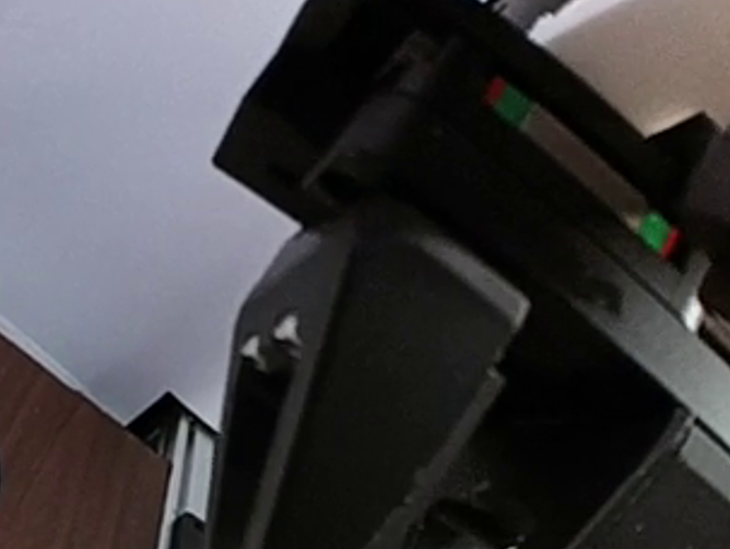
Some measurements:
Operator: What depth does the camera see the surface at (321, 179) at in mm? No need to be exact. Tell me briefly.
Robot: Around 88 millimeters.
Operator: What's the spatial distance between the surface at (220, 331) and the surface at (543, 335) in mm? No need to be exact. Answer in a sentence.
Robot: It comes to 574 millimeters.
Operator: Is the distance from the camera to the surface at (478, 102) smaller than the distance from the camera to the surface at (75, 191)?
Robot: Yes.
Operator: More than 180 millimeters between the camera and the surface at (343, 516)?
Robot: No.
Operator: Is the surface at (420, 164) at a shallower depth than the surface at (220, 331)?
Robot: Yes.
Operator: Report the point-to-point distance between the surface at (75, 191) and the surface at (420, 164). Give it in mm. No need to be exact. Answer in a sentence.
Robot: I get 543 millimeters.
